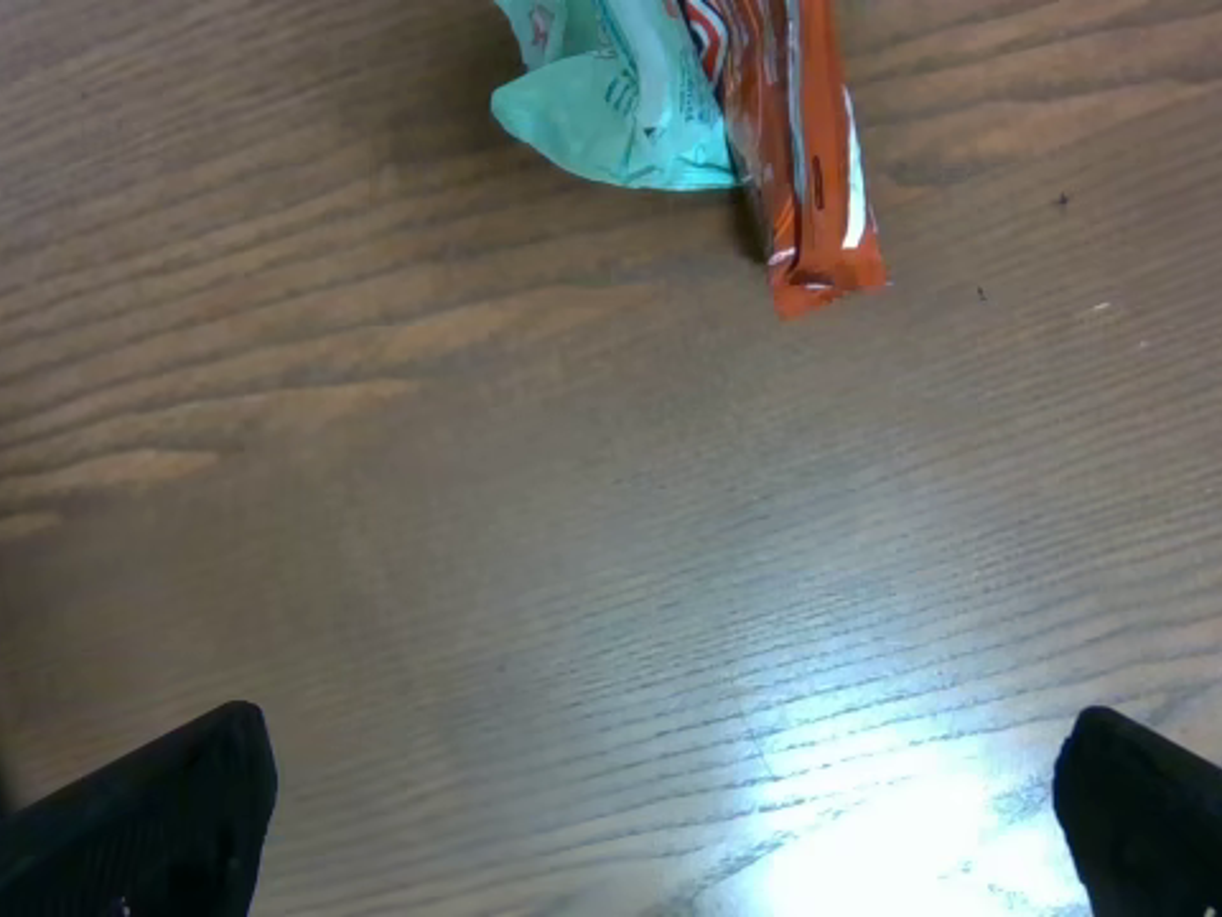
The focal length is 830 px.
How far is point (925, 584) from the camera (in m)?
0.27
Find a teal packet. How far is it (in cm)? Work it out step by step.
Position in the image: (609, 105)
Edges: (492, 95), (714, 95)
Size in pixels = 714 - 492 = 222 px
Physical size ≈ 6.4 cm
Distance from the camera = focal length · physical size / size in pixels = 830 · 6.4 / 222 = 23.9 cm
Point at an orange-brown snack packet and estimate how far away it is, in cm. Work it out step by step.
Position in the image: (785, 98)
Edges: (736, 160), (851, 124)
Size in pixels = √((851 - 736)² + (160 - 124)²) = 121 px
Physical size ≈ 3.3 cm
Distance from the camera = focal length · physical size / size in pixels = 830 · 3.3 / 121 = 22.6 cm
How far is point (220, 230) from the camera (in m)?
0.27
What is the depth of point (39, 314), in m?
0.28
